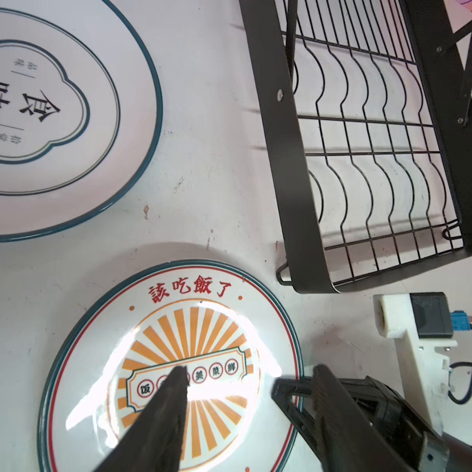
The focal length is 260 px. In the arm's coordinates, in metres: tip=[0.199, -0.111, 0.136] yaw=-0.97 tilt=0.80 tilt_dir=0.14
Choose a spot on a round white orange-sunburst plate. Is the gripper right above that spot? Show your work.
Round white orange-sunburst plate: pixel (191, 313)
Spot straight below the gripper: (181, 338)
Error right in the picture ≈ 0.006 m
Error up in the picture ≈ 0.018 m
Picture right, in the arm's axes = (cos(yaw), sin(yaw)) = (cos(-0.97), sin(-0.97)) = (0.565, -0.825)
Picture up, in the arm's axes = (-sin(yaw), cos(yaw)) = (0.825, 0.565)
Move = error right · picture right + error up · picture up = 0.006 · (0.565, -0.825) + 0.018 · (0.825, 0.565) = (0.018, 0.005) m
Goal = tip + move = (0.199, -0.111) + (0.018, 0.005) = (0.217, -0.106) m
Length of the move = √(0.018² + 0.005²) = 0.019 m
Lined up (within 0.02 m)? 0.019 < 0.02, so yes
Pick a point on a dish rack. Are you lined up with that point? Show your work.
Dish rack: pixel (390, 200)
Spot straight below the gripper: (181, 338)
Error right in the picture ≈ 0.234 m
Error up in the picture ≈ 0.133 m
Picture right, in the arm's axes = (cos(yaw), sin(yaw)) = (cos(-0.97), sin(-0.97)) = (0.565, -0.825)
Picture up, in the arm's axes = (-sin(yaw), cos(yaw)) = (0.825, 0.565)
Move = error right · picture right + error up · picture up = 0.234 · (0.565, -0.825) + 0.133 · (0.825, 0.565) = (0.242, -0.118) m
Goal = tip + move = (0.199, -0.111) + (0.242, -0.118) = (0.441, -0.229) m
Length of the move = √(0.242² + (-0.118)²) = 0.269 m
Lined up (within 0.02 m)? 0.269 ≥ 0.02, so no
